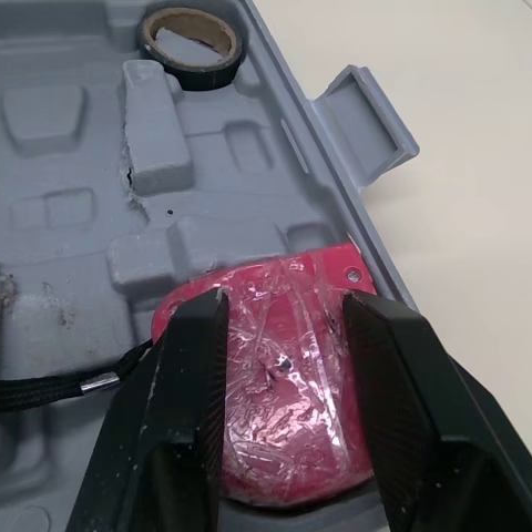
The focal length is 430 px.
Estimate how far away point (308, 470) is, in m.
0.088
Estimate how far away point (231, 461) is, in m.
0.088
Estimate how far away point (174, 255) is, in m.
0.119
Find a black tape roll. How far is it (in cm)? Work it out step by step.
Location: (194, 24)
Edge pixels: (144, 49), (242, 49)
Span in pixels = 242 - 144 = 98 px
Actual span ≈ 3.7 cm
Distance = focal length × actual span / span in pixels = 430 × 3.7 / 98 = 16.2 cm
